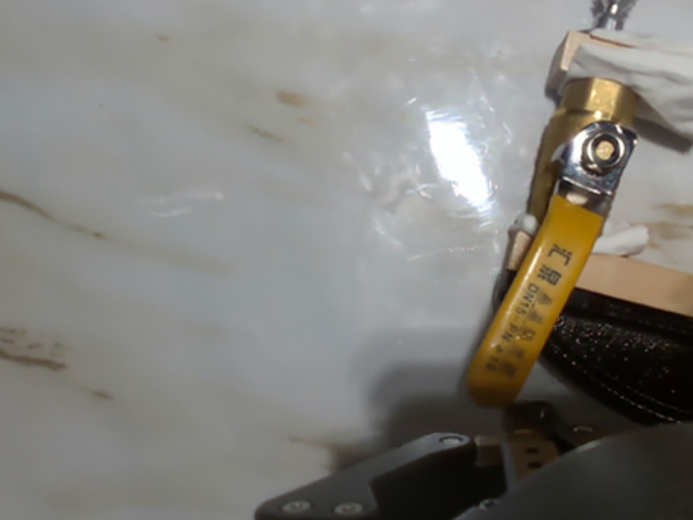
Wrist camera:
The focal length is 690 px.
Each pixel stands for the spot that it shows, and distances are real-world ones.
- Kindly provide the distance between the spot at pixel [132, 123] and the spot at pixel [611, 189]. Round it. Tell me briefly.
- ~0.18 metres
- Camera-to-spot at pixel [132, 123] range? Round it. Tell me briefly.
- That's 0.28 metres.
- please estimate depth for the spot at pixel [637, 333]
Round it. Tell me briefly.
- It's about 0.24 metres away.
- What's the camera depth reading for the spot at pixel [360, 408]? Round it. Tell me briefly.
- Roughly 0.27 metres from the viewpoint.
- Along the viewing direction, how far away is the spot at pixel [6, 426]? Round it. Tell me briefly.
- The depth is 0.29 metres.
